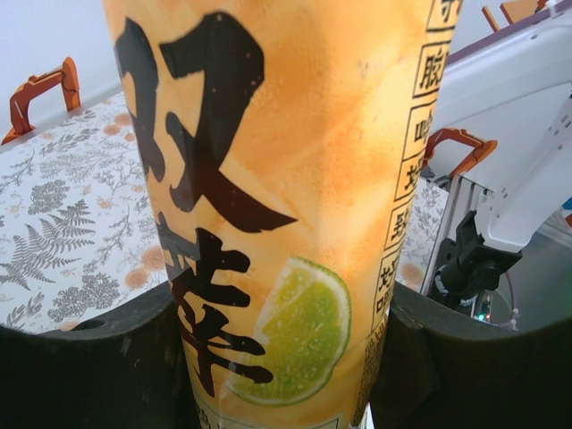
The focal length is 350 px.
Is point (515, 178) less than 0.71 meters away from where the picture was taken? yes
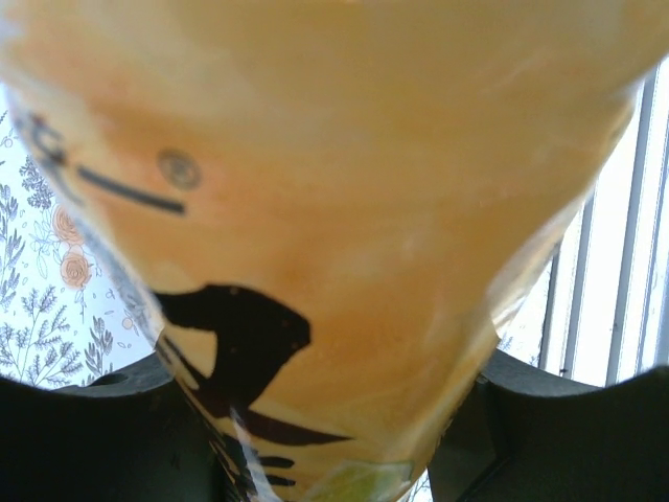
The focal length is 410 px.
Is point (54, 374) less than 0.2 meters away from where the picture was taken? no
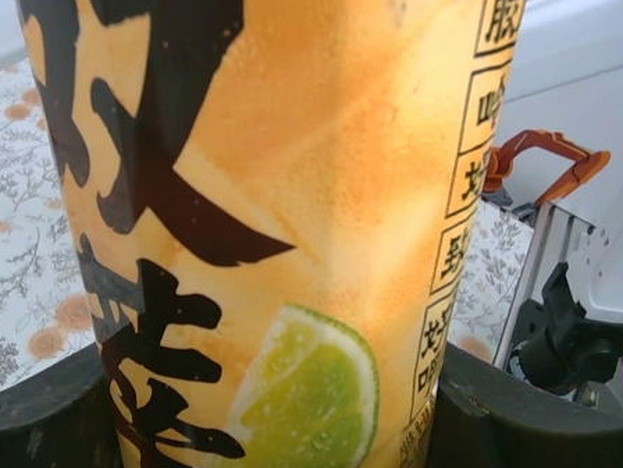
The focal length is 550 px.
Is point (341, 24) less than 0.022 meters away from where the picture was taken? no
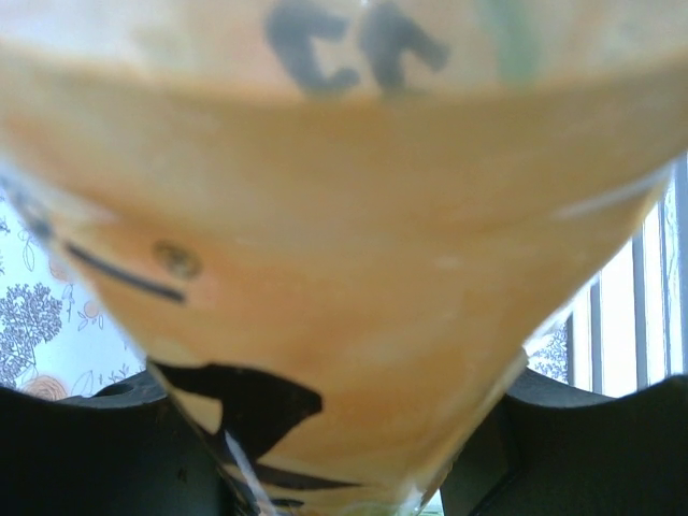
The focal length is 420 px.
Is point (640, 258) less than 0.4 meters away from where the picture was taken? yes
